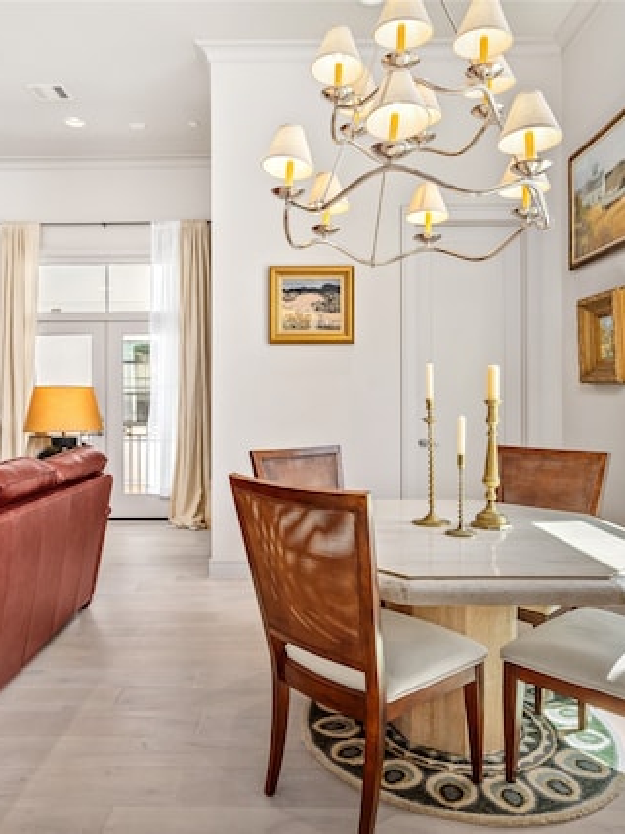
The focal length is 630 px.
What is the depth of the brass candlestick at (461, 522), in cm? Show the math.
Edge pixels: (464, 456), (452, 537)
True size ≈ 26.3 cm
Apparent size = √((464 − 452)² + (537 − 456)²) = 82 px
Depth = focal length × true size / apparent size = 630 × 26.3 / 82 = 202.1 cm
